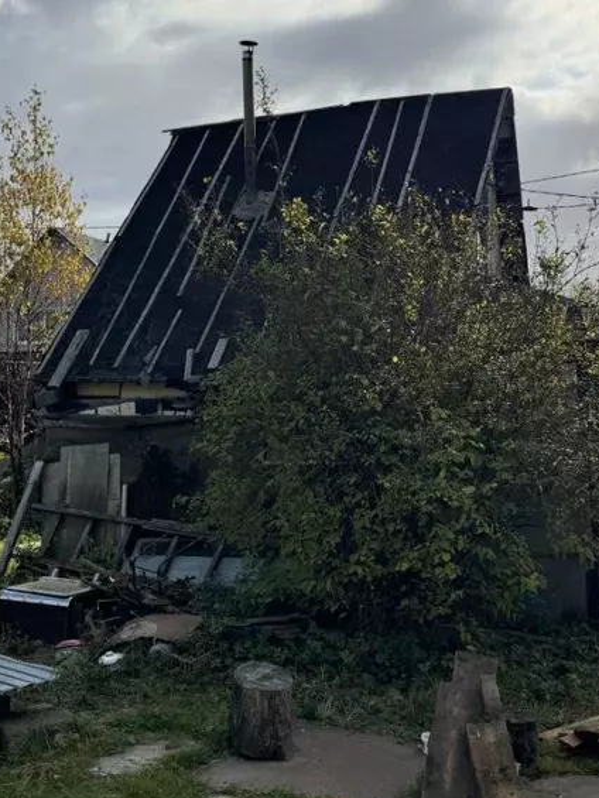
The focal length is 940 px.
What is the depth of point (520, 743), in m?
5.211
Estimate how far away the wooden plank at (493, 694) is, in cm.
486.7
